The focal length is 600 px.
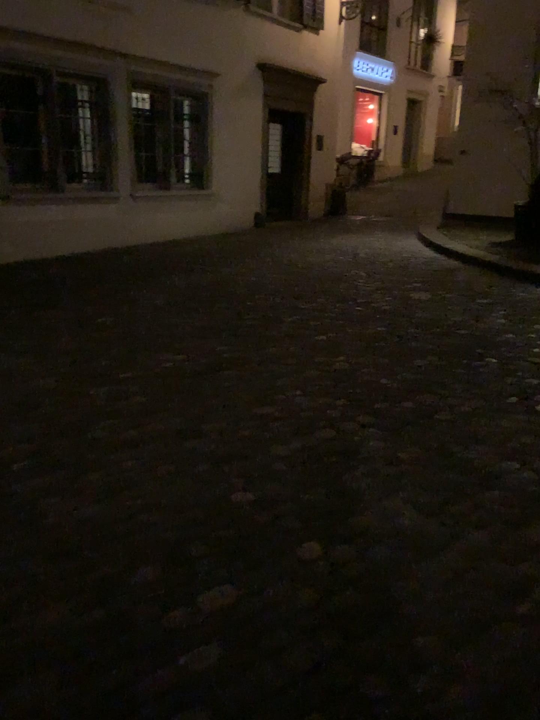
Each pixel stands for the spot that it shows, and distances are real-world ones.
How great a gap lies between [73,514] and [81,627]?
581mm

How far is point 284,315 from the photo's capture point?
4.91 m

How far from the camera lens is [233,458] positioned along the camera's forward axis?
2654 mm

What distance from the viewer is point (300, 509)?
230 centimetres

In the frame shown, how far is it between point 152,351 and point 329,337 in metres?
1.27

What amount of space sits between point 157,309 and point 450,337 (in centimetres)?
234

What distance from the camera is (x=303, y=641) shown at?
66.2 inches

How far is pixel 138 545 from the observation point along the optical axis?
2076 mm

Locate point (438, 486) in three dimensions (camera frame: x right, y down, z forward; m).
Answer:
(0.70, 0.55, 2.46)

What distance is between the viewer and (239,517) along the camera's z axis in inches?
88.3

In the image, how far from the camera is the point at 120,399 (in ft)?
10.6

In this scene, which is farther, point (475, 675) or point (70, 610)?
point (70, 610)

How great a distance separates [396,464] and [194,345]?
1908 millimetres

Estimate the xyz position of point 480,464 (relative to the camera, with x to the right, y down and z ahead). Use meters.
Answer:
(0.93, 0.49, 2.63)

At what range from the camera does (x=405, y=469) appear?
2.58m

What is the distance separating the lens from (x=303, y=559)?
202 cm

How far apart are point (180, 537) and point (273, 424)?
964 millimetres

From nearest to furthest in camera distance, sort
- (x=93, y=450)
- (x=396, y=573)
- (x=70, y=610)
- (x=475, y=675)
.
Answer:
(x=475, y=675) → (x=70, y=610) → (x=396, y=573) → (x=93, y=450)

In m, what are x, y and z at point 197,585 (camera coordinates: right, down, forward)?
(-0.23, 0.74, 1.90)

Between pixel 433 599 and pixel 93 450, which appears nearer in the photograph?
pixel 433 599

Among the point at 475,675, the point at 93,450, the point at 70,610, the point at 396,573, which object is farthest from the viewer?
the point at 93,450

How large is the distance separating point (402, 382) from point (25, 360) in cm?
235
